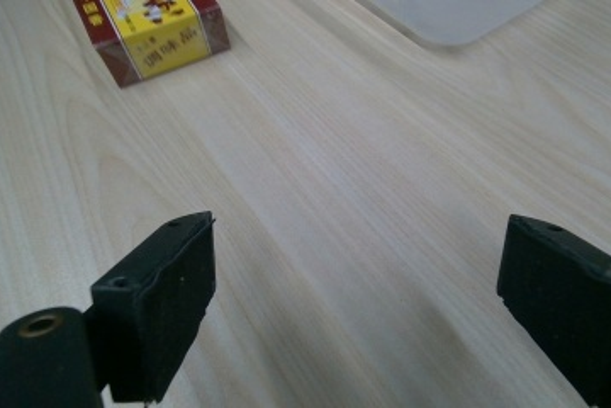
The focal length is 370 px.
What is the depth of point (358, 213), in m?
0.141
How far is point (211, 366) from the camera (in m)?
0.114
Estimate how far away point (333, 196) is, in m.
0.145
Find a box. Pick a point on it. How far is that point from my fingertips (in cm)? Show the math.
Where the fingertips would meet: pixel (349, 225), depth ≈ 11.2 cm
Box: pixel (151, 36), depth ≈ 16.6 cm
Ahead = object depth - fingertip depth = 16.6 - 11.2 = 5.4 cm
Right of the fingertips ≈ -8.5 cm
Down from the fingertips ≈ -8.2 cm
Distance = √(ahead² + right² + down²) = √(5.4² + (-8.5)² + (-8.2)²) = 13.0 cm
